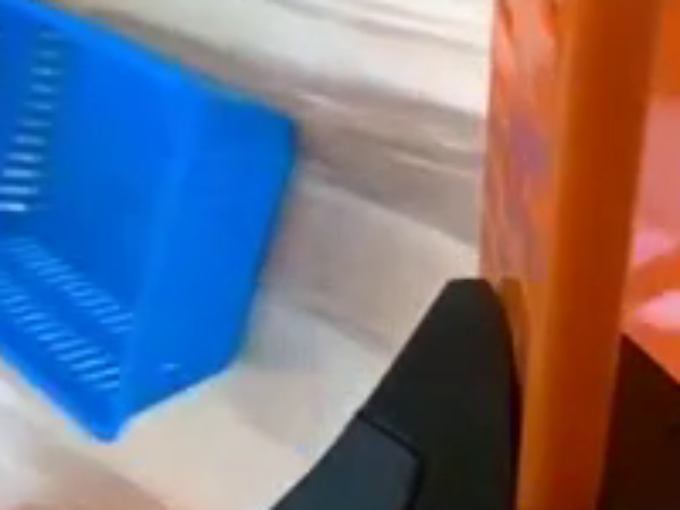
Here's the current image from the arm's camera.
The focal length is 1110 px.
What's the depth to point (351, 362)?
34 centimeters
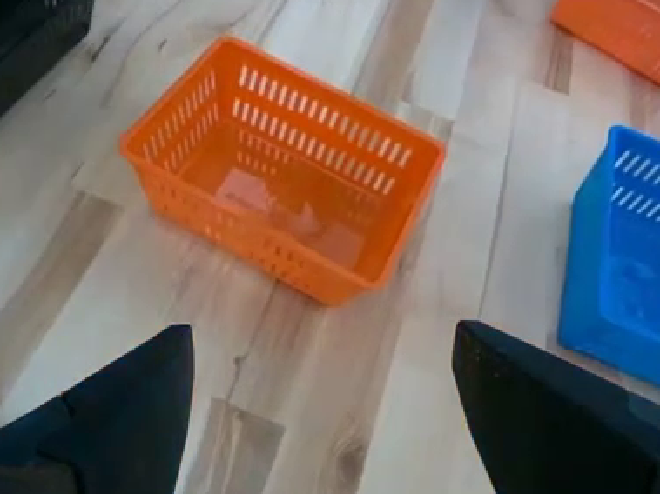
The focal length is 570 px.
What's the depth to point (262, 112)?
36 centimeters
